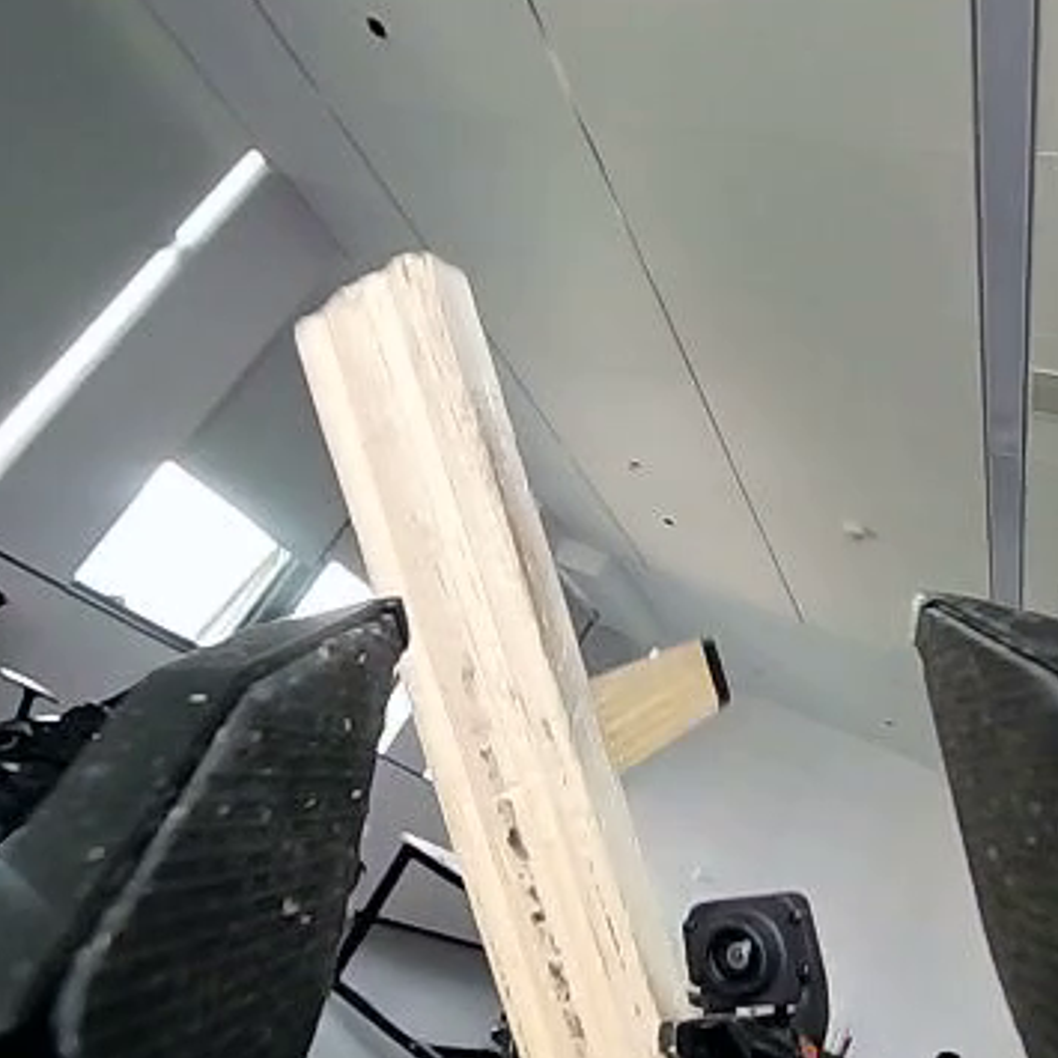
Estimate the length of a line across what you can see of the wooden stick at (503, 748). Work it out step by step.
Physical span ≈ 3.7 cm
Edges: (430, 771), (595, 720)
Span in pixels = √((595 - 430)² + (771 - 720)²) = 173 px
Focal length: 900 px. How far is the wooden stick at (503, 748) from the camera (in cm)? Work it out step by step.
Distance = focal length · physical span / span in pixels = 900 · 3.7 / 173 = 19.2 cm
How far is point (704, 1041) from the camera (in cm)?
19.2
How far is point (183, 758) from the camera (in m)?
0.06
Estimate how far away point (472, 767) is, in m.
0.19
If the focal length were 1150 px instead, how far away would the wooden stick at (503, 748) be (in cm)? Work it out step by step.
Distance = focal length · physical span / span in pixels = 1150 · 3.7 / 173 = 24.6 cm
